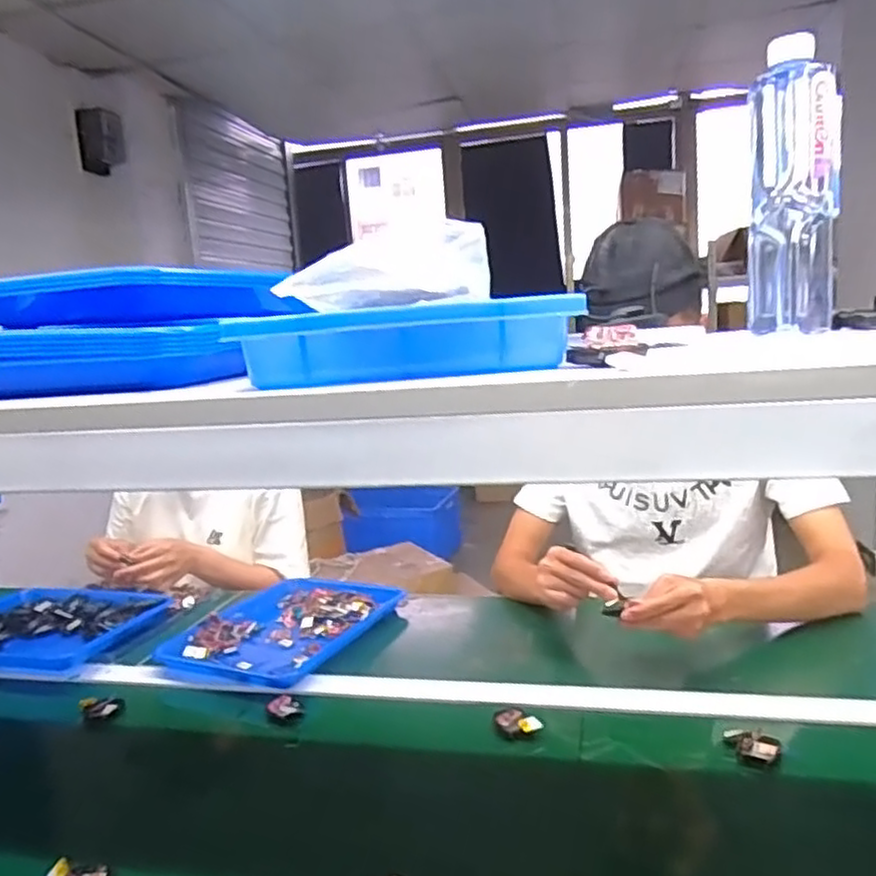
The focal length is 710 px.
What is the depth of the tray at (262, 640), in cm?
109.3
